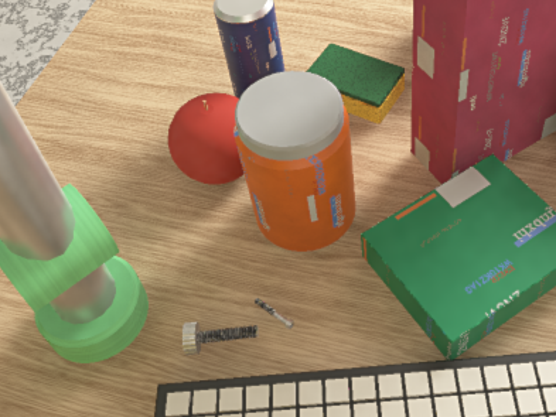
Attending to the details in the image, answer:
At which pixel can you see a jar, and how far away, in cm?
[296,159], 51.6 cm

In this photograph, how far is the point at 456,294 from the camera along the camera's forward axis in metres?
0.535

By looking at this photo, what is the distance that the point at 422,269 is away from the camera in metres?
0.551

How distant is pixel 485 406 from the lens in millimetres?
504

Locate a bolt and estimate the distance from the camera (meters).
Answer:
[204,337], 0.566 meters

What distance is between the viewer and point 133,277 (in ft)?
1.917

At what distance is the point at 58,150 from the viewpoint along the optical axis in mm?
721

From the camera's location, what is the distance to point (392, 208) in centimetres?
62.9

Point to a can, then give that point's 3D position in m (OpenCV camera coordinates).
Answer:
(248, 34), at (-0.026, -0.151, 0.613)

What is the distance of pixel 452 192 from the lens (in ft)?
1.929

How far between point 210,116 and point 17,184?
0.721ft

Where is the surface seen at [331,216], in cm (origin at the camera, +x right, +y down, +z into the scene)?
(4.4, 0.6, 58.1)

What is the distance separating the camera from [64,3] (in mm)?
2187

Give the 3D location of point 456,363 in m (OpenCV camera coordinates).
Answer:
(0.130, 0.112, 0.527)
